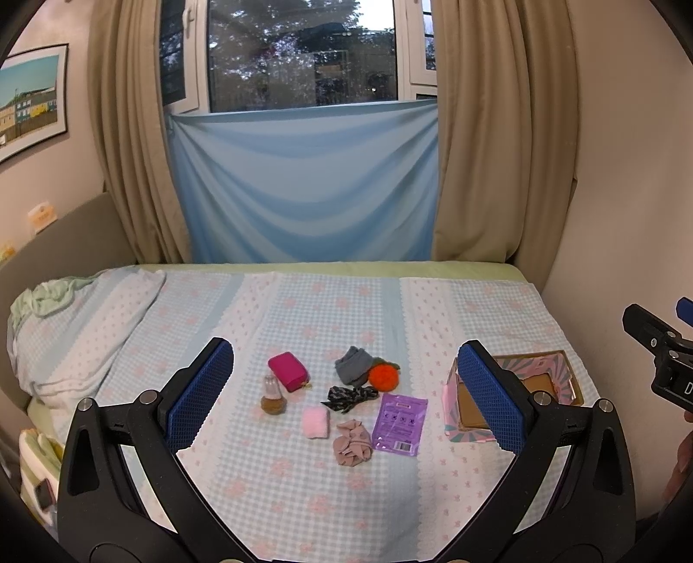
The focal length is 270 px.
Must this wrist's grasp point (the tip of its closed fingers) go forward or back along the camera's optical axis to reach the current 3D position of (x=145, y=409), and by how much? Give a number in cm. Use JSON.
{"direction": "back", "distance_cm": 7.4}

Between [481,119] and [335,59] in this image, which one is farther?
[335,59]

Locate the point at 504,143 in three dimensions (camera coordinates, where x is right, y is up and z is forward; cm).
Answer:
(52.3, 42.6, 68.2)

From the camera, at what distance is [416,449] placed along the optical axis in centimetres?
44.3

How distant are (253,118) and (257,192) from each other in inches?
12.65

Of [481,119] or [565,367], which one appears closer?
[565,367]

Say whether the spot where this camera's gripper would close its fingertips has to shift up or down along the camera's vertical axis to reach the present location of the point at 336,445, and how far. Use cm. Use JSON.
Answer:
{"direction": "down", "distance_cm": 31.4}

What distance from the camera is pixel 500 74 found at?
555 millimetres

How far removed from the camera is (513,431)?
61 millimetres

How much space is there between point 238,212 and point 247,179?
0.157 metres

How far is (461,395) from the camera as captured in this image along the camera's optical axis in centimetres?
54.0

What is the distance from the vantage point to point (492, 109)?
648 millimetres

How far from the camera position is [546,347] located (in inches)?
24.20

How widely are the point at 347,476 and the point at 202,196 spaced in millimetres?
1201

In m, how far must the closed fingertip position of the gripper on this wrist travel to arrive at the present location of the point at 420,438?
0.484

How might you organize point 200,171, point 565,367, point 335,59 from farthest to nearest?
1. point 200,171
2. point 335,59
3. point 565,367

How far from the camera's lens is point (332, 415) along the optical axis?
20.70 inches

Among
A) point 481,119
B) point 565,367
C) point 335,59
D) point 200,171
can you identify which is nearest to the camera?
point 565,367

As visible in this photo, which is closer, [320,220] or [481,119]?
[481,119]

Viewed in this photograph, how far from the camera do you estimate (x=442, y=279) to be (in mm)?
937

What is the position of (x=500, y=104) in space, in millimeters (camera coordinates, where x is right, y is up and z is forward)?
(498, 544, 618)

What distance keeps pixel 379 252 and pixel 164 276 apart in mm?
979

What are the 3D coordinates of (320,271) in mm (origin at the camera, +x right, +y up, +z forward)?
(-98, 9, 1024)

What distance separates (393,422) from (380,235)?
0.799m

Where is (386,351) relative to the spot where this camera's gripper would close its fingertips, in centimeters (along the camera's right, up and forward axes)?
(11.0, -17.1, 54.8)

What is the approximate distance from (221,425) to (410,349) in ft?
1.690

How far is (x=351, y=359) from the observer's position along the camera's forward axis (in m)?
0.613
